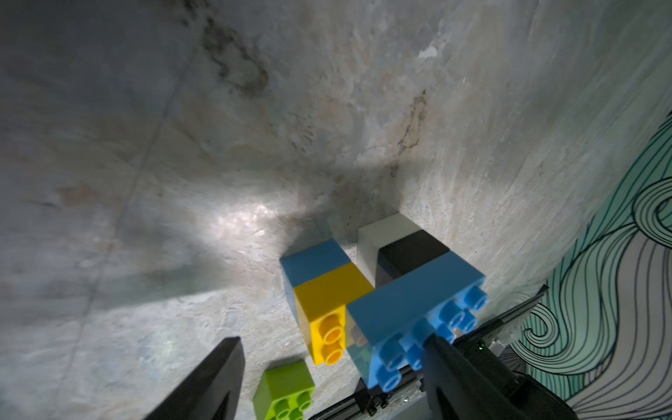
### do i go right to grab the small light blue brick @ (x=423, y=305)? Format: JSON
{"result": true}

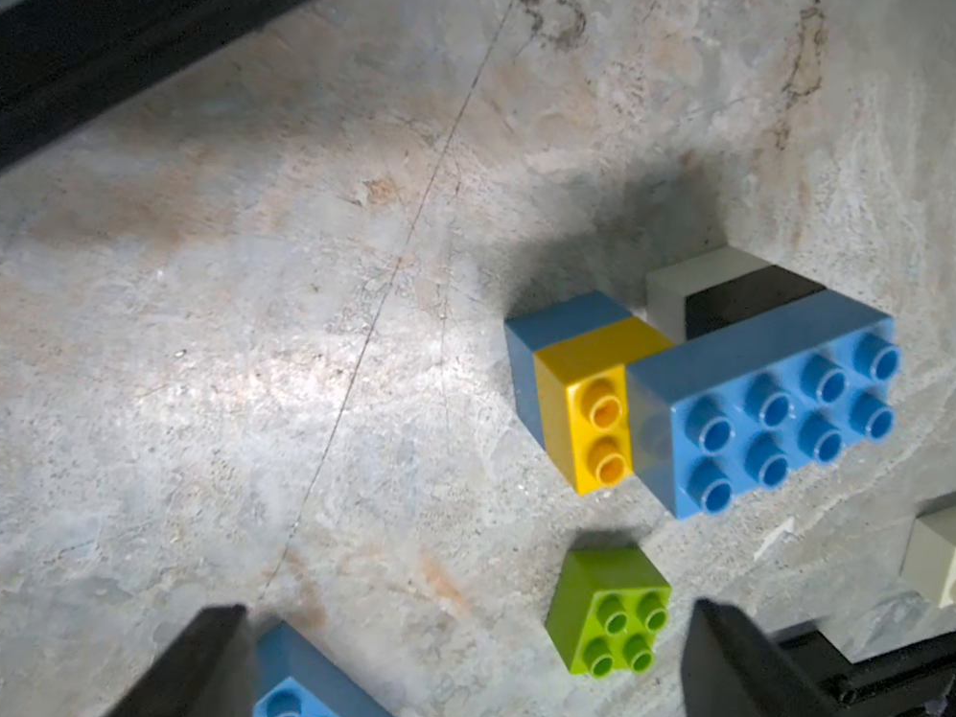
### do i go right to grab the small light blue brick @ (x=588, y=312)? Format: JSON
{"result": true}

